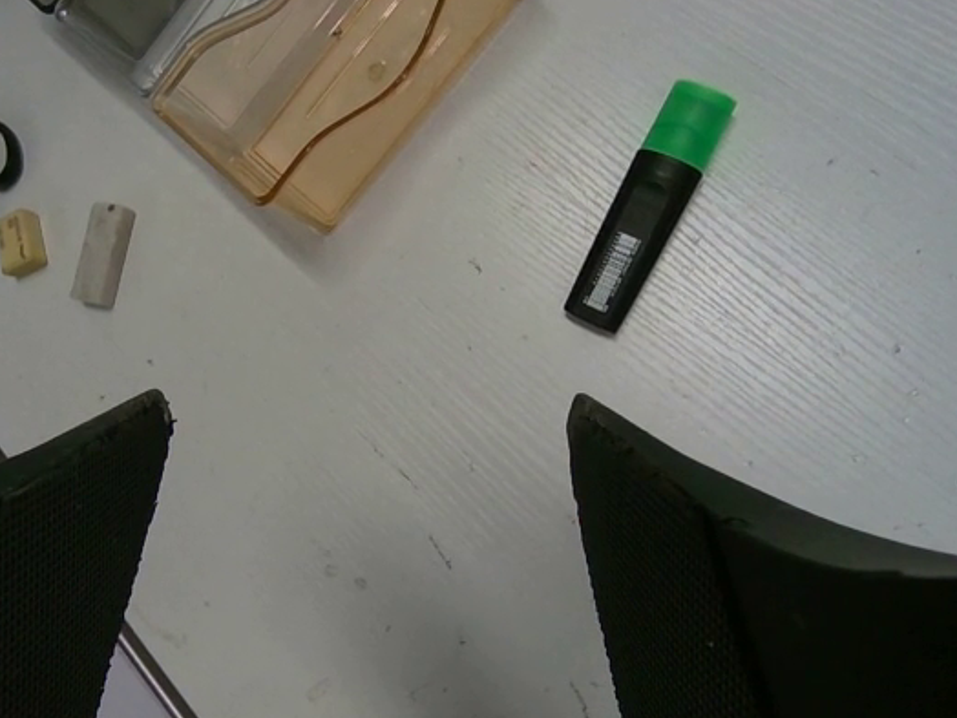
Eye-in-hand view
Euclidean distance to the amber bin at pixel (360, 46) from fingertips ... 25.8 centimeters.
the green highlighter at pixel (651, 207) horizontal side vs hand ... Right.
tool tip to the green highlighter at pixel (651, 207) along axis ... 13.6 centimeters.
